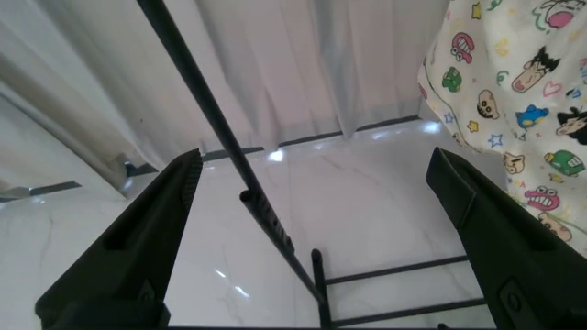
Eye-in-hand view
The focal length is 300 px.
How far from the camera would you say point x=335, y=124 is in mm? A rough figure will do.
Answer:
1480 millimetres.
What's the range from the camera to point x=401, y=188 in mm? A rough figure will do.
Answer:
1266 millimetres.
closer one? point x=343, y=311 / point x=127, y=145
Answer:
Point x=343, y=311.
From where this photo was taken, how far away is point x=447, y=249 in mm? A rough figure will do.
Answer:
1074 millimetres.
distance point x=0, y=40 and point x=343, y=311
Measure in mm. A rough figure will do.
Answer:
1530 millimetres.
